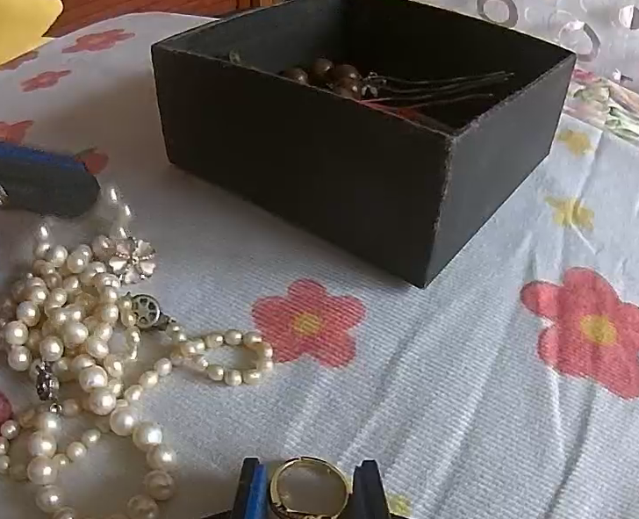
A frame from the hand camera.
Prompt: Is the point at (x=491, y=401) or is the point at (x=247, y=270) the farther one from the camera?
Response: point at (x=247, y=270)

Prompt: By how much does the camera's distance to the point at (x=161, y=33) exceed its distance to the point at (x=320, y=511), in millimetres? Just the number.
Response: 263

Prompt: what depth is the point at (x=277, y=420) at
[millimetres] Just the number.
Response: 138

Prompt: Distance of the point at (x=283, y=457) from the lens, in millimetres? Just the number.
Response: 129

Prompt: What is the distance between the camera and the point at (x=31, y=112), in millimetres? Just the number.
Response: 284

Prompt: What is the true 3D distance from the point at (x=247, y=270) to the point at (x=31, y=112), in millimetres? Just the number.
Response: 203

